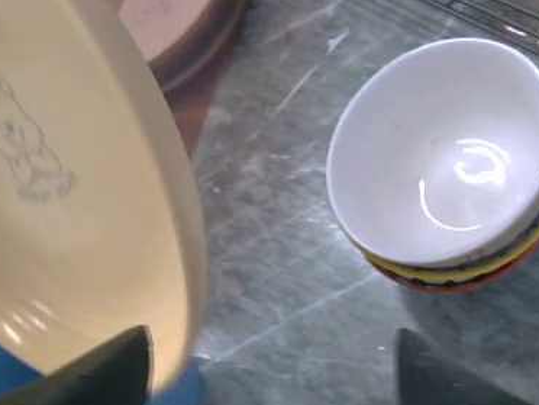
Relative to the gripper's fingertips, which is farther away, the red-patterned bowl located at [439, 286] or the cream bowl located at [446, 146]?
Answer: the cream bowl
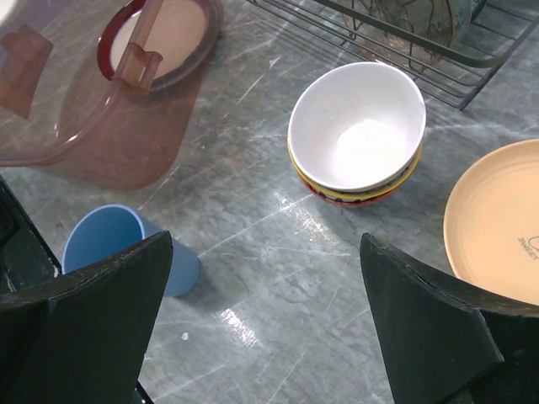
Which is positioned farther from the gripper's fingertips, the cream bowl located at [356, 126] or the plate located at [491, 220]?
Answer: the plate
